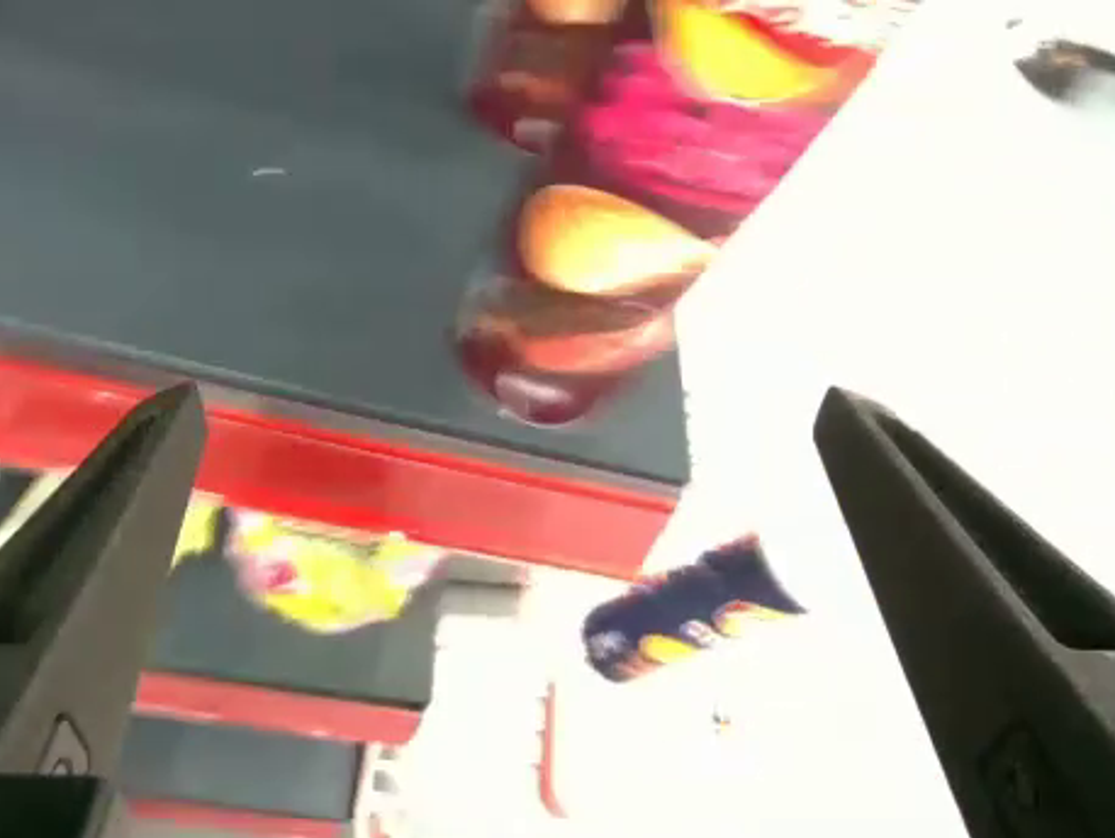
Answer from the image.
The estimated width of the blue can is 2.0 in.
